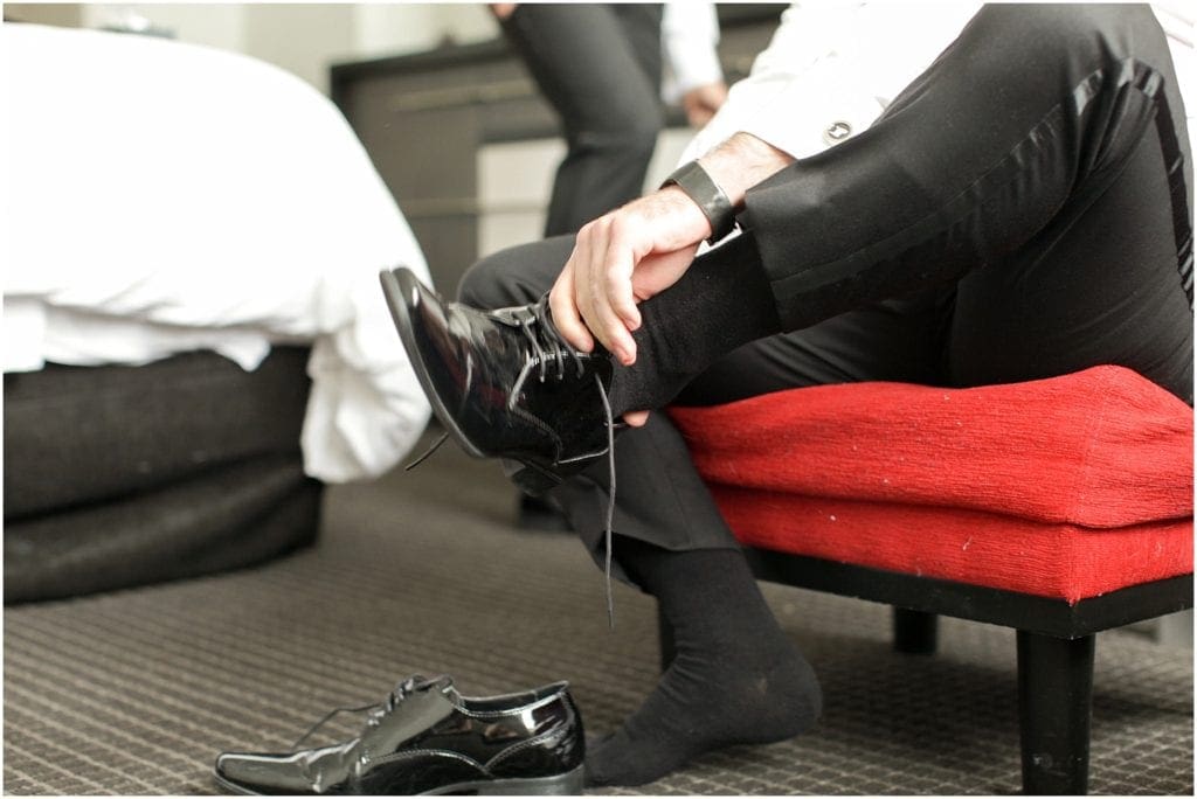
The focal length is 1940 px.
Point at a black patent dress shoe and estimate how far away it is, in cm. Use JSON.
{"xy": [504, 381], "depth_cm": 149.1}
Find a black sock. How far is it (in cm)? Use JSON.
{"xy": [706, 668], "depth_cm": 169.5}
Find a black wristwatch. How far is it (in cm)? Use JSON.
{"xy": [705, 197], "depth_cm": 149.9}
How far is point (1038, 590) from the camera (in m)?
1.56
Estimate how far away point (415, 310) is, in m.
1.45
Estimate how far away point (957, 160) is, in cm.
143.1
